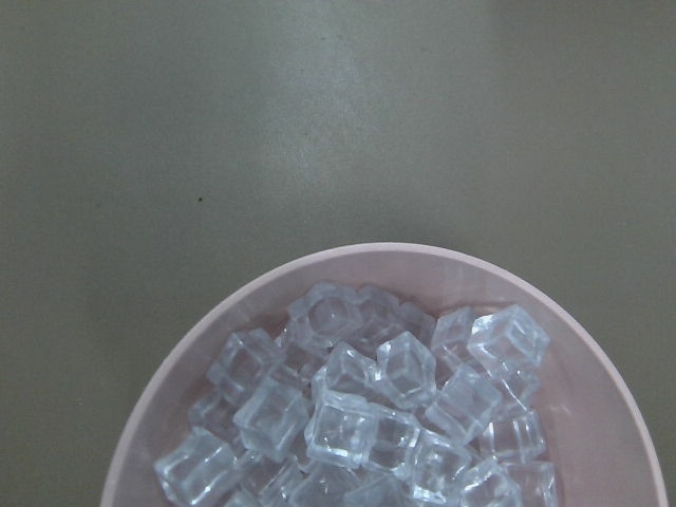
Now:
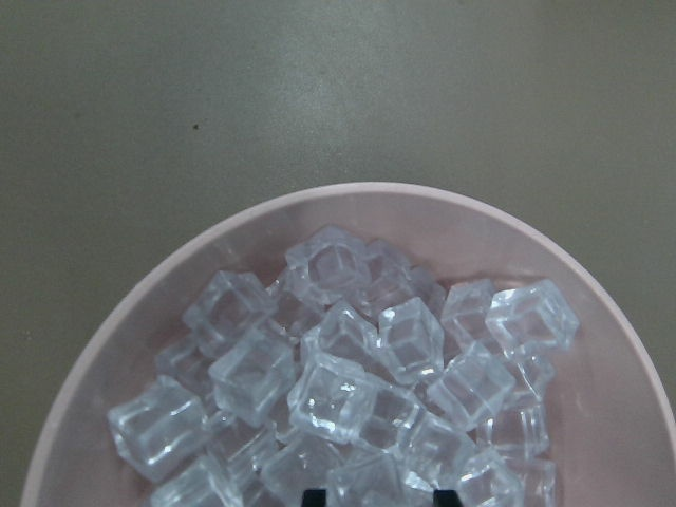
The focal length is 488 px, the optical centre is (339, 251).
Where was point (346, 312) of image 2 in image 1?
[347, 351]
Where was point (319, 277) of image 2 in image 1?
[318, 325]
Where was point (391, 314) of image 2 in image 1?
[387, 347]
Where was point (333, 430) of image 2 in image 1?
[346, 457]
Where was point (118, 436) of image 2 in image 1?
[165, 483]
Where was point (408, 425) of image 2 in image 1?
[412, 444]
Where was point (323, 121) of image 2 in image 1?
[312, 177]
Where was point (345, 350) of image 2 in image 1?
[350, 386]
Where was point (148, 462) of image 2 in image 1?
[191, 503]
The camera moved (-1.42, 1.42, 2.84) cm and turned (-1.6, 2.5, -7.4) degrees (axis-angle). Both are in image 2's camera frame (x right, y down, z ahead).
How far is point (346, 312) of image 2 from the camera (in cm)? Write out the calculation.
Match in image 1: (347, 351)
Lens distortion: small
Without the rotation = (347, 351) rotated by (1.6, -2.5, 7.4) degrees = (314, 336)
Disparity in x = 314 - 346 = -32 px
Pixels from centre = 314 - 339 = -25 px
Depth = (focal length · move right - pixels from centre · move ahead) / disparity = (488 · (-1.42) - (-25) · 2.84) / (-32) = (-692.96 - (-71)) / (-32) = -621.96 / (-32) = 19.4 cm
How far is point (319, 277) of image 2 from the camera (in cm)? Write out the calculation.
Match in image 1: (318, 325)
Lens distortion: small
Without the rotation = (318, 325) rotated by (1.6, -2.5, 7.4) degrees = (288, 307)
Disparity in x = 288 - 319 = -31 px
Pixels from centre = 288 - 339 = -51 px
Depth = (focal length · move right - pixels from centre · move ahead) / disparity = (488 · (-1.42) - (-51) · 2.84) / (-31) = (-692.96 - (-144.84)) / (-31) = -548.12 / (-31) = 17.7 cm
